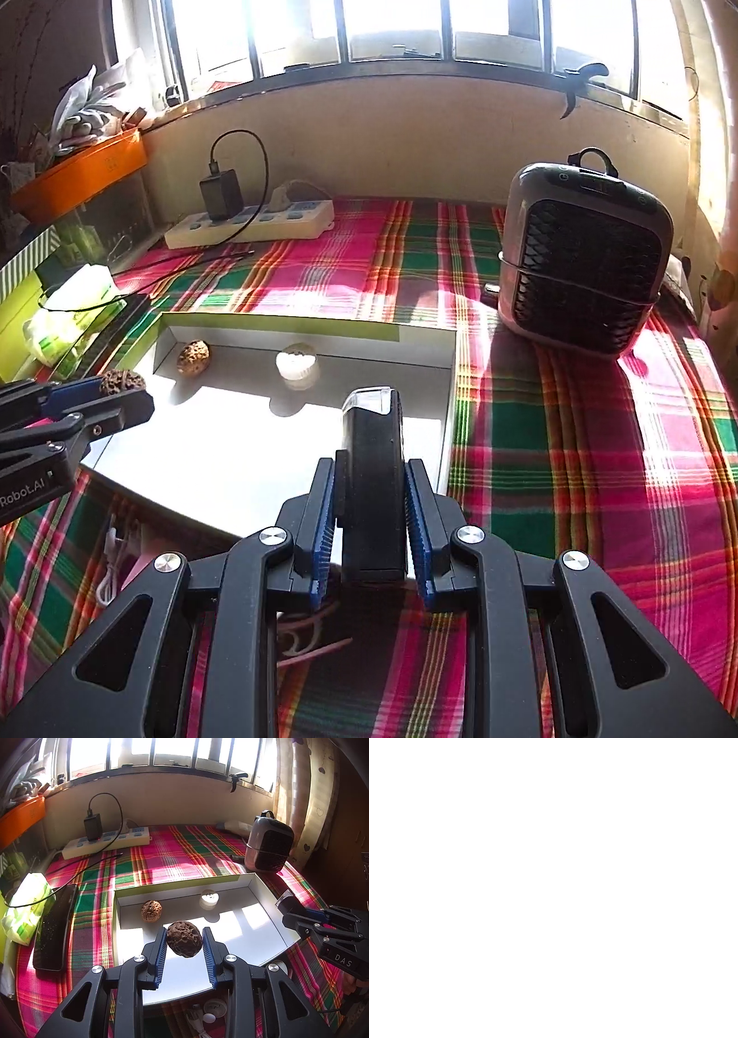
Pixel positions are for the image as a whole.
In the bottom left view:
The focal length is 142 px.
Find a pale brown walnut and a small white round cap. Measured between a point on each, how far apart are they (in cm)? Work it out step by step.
Pale brown walnut: pixel (151, 911), depth: about 17.7 cm
Small white round cap: pixel (208, 896), depth: about 20.8 cm
Gap across the image: about 8.0 cm
Depth gap = 20.8 - 17.7 = 3.1 cm
Distance = sqrt(gap across the image^2 + depth gap^2) = sqrt(8.0^2 + 3.1^2) = 8.6 cm
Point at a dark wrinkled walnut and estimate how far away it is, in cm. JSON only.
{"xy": [184, 939], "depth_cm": 10.2}
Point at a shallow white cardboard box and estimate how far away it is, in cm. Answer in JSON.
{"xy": [260, 885], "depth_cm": 23.0}
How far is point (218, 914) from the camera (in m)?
0.21
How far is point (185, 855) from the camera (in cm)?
32.3
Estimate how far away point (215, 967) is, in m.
0.07
